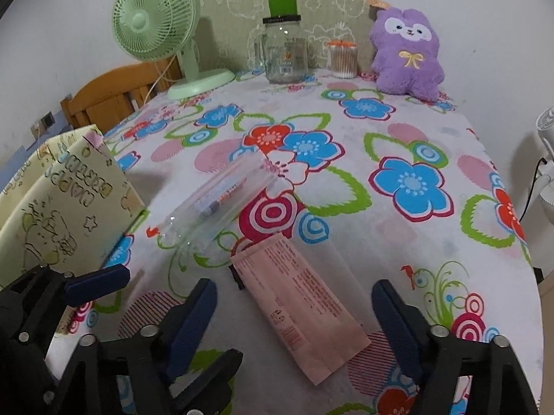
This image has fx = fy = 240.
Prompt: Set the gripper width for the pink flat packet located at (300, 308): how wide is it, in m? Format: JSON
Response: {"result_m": 0.038}

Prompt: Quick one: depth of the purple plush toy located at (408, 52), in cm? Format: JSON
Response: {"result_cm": 29.5}

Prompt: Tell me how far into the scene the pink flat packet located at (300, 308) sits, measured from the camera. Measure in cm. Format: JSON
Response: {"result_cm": 12.1}

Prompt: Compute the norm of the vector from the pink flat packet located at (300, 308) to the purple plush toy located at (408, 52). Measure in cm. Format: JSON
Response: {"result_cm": 42.0}

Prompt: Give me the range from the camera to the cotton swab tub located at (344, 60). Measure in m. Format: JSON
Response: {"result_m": 0.383}

